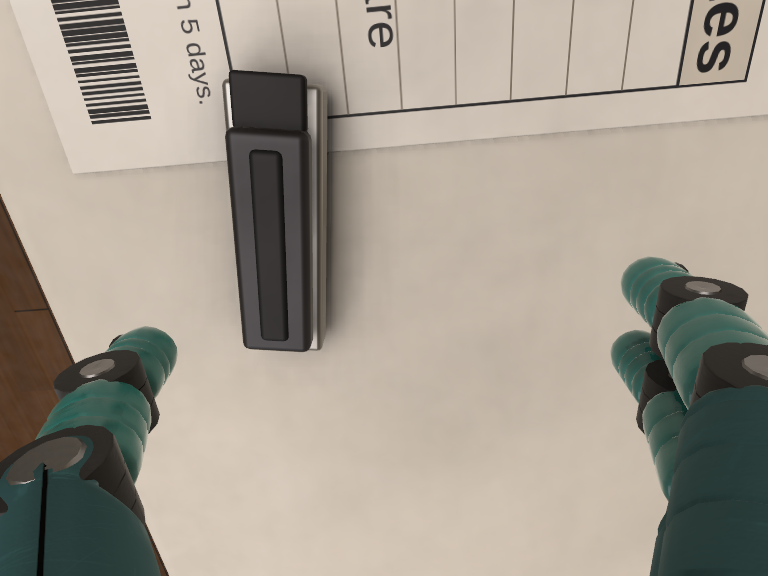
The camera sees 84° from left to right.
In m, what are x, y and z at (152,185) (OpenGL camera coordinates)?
(-0.114, 0.051, -0.211)

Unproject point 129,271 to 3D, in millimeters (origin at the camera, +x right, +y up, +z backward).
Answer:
(-137, 9, -229)

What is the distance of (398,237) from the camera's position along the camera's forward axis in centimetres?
22.1

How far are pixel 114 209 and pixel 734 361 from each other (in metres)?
0.248

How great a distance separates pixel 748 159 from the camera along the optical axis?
0.668 feet

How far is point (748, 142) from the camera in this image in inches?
7.90

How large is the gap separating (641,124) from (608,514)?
0.261m

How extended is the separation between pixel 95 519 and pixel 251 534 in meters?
0.295

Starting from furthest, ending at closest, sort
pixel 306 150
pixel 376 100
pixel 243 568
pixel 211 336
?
pixel 243 568 > pixel 211 336 > pixel 376 100 > pixel 306 150

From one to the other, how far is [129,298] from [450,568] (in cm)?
29.7

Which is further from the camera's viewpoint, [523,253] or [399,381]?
[399,381]

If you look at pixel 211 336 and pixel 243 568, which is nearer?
pixel 211 336

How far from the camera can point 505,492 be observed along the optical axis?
294mm

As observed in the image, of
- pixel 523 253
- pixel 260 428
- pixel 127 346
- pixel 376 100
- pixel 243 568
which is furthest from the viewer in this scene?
pixel 243 568

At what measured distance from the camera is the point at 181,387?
0.260 m

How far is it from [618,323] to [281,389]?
0.200 meters

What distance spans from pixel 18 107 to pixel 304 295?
6.20 inches

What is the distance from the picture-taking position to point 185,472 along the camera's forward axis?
0.946ft

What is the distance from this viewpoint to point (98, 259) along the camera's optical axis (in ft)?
0.744

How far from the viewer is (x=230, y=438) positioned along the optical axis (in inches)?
10.86

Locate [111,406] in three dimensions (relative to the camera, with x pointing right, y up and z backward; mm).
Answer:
(-58, -25, -91)

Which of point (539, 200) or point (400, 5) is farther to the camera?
point (539, 200)

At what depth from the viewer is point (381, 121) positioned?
0.197 m
